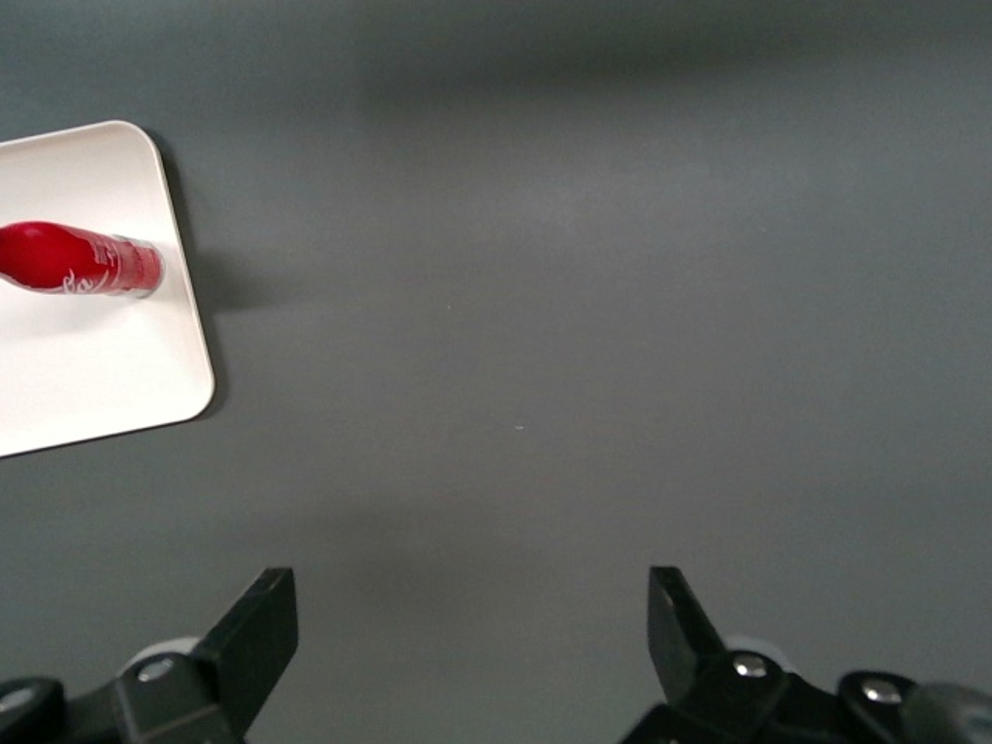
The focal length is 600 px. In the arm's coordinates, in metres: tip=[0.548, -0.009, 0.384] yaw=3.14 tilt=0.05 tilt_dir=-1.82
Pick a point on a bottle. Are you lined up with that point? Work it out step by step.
Bottle: at (47, 256)
Going straight down, the gripper lands at: (490, 395)
Gap right in the image ≈ -0.303 m
Gap up in the image ≈ 0.121 m
Image right, in the arm's axes = (cos(yaw), sin(yaw)) = (cos(3.14), sin(3.14)) = (-1.000, 0.002)
Image up, in the arm's axes = (-sin(yaw), cos(yaw)) = (-0.002, -1.000)
Move = gap right × image right + gap up × image up = -0.303 × (-1.000, 0.002) + 0.121 × (-0.002, -1.000) = (0.303, -0.122) m
Goal = tip + move = (0.548, -0.009) + (0.303, -0.122) = (0.851, -0.131) m
Length of the move = √(0.303² + (-0.122)²) = 0.327 m
Lined up (within 0.02 m)? 0.327 ≥ 0.02, so no
